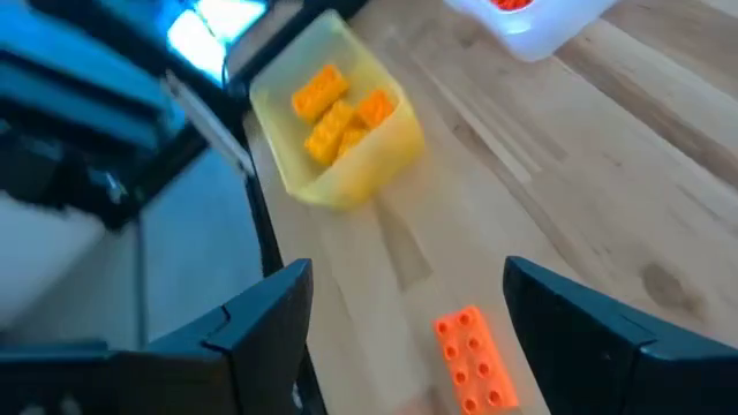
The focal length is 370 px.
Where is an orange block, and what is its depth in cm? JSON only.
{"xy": [480, 378], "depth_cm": 22.9}
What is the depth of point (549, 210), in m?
0.265
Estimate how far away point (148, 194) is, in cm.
57.1
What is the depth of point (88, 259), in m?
2.549
